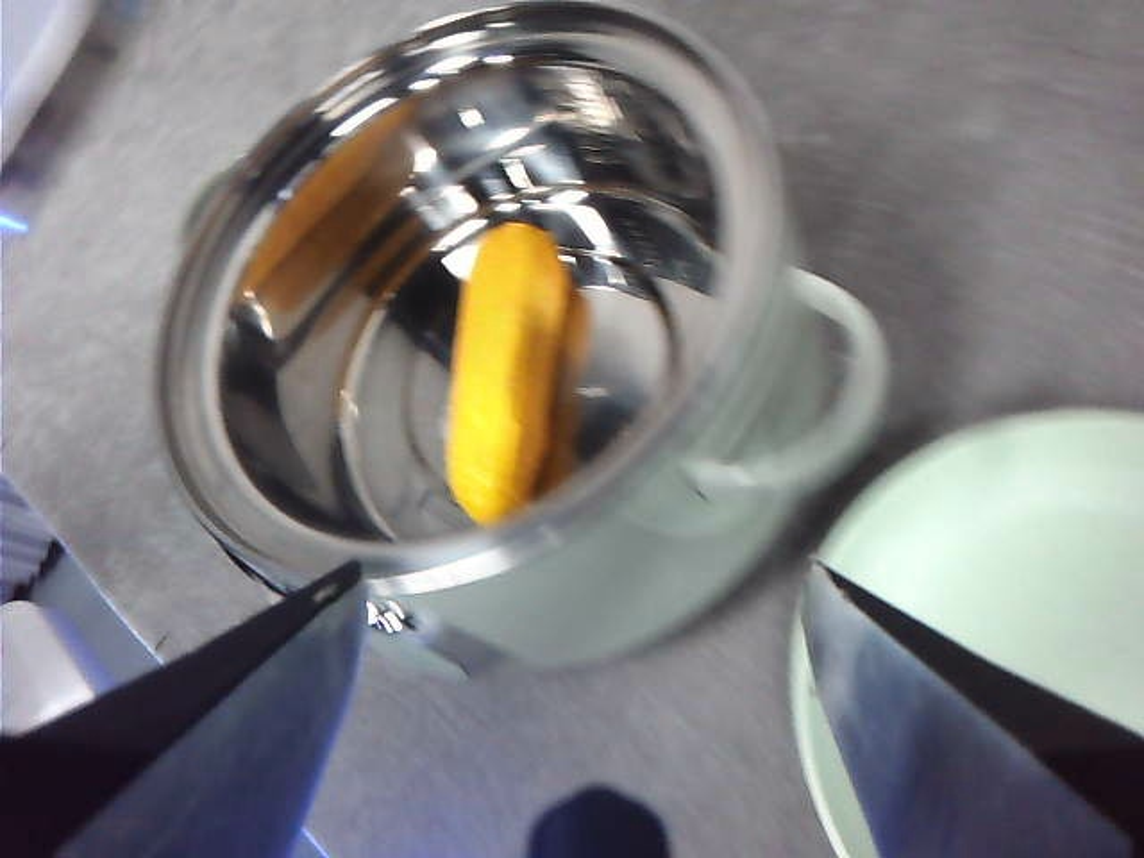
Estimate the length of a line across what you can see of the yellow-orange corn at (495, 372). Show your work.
True span ≈ 4.8 cm
Endpoints: (451, 366), (561, 381)
Span in pixels = √((561 - 451)² + (381 - 366)²) = 111 px
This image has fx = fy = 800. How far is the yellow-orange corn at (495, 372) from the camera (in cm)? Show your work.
Depth = focal length · true span / span in pixels = 800 · 4.8 / 111 = 34.6 cm
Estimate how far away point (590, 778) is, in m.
0.33
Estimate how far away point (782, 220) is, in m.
0.24
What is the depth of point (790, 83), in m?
0.44
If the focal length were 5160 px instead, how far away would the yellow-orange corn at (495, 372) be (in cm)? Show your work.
Depth = focal length · true span / span in pixels = 5160 · 4.8 / 111 = 223.1 cm
